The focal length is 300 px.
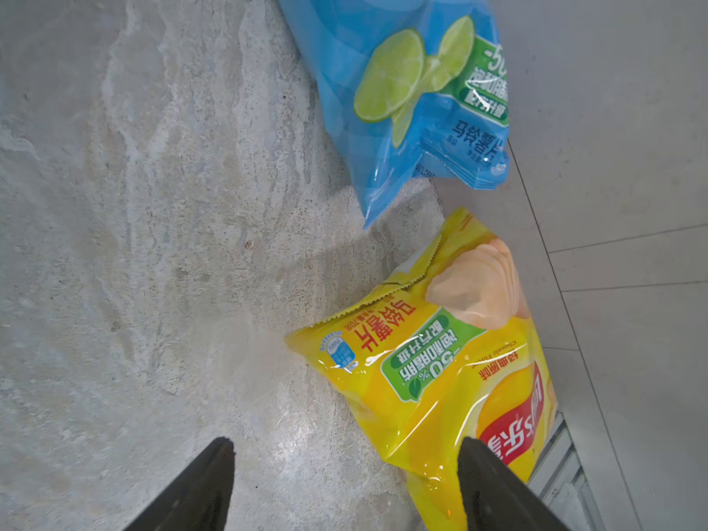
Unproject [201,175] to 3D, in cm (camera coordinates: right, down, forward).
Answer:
(-9.5, -5.2, 18.6)

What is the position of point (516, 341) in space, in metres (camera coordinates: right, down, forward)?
(0.099, 0.044, 0.183)

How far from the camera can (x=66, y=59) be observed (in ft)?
0.530

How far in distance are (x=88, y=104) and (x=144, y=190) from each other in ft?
0.162

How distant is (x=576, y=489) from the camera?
0.331 metres

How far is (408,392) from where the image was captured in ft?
0.533

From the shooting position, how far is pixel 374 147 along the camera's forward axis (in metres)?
0.173

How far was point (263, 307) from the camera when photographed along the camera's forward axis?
19.4cm

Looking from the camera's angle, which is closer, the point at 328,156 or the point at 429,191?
the point at 328,156

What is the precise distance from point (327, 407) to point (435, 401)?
0.077 metres

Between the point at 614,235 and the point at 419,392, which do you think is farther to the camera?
the point at 614,235

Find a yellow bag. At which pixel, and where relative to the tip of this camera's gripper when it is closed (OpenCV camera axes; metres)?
[431,376], offset (0.045, 0.004, 0.073)

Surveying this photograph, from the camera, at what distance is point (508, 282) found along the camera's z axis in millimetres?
186

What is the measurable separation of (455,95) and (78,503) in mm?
296

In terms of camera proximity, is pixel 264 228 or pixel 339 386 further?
pixel 264 228

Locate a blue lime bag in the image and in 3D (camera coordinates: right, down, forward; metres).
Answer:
[402,92], at (0.026, -0.086, 0.165)

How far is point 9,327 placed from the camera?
13.8 centimetres

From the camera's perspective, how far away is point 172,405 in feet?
0.538

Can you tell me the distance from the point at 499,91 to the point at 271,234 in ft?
0.557
